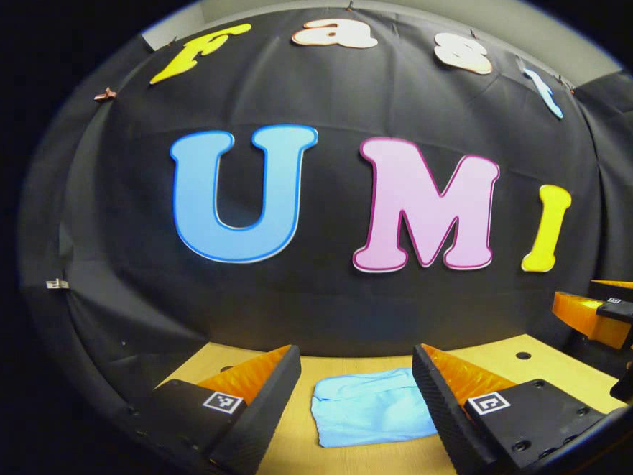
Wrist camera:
[request] What is the true 3D distance from the surface at (414, 149) to the blue shirt located at (370, 416) in centimetres? Use a full sentence.
[reply] The segment joining the surface at (414, 149) and the blue shirt located at (370, 416) has a length of 62.3 centimeters.
[request] How far is the surface at (481, 226) from where the picture was taken in centimetres? Use a full sentence.
[reply] The picture puts the surface at (481, 226) at a depth of 43.7 centimeters.
[request] How far would I have to move to get from the surface at (419, 250) to the surface at (404, 116) in a straight line in centimetres? Use a full sentence.
[reply] Measured point to point, the surface at (419, 250) and the surface at (404, 116) are 33.9 centimeters apart.
[request] quick check: the blue shirt located at (370, 416) or the surface at (423, 278) closer to cam? Use a full sentence.
[reply] Looking at the blue shirt located at (370, 416) and the surface at (423, 278), the camera sits closer to the blue shirt located at (370, 416).
